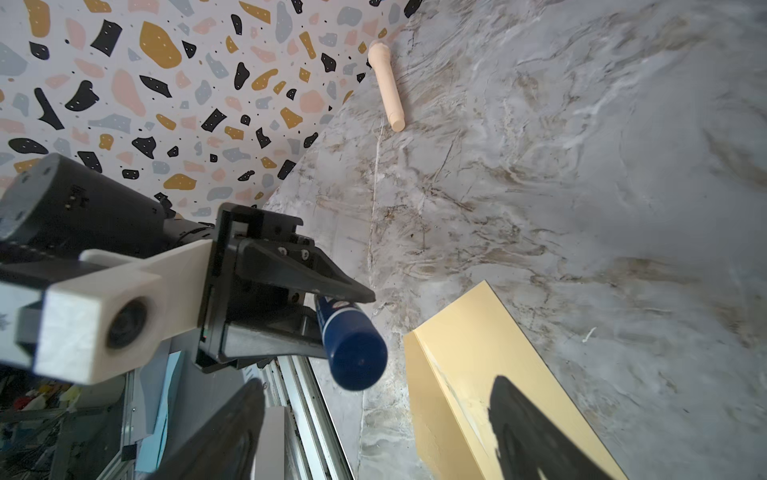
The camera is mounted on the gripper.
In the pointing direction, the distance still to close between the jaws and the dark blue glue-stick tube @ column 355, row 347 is 0.018 meters.
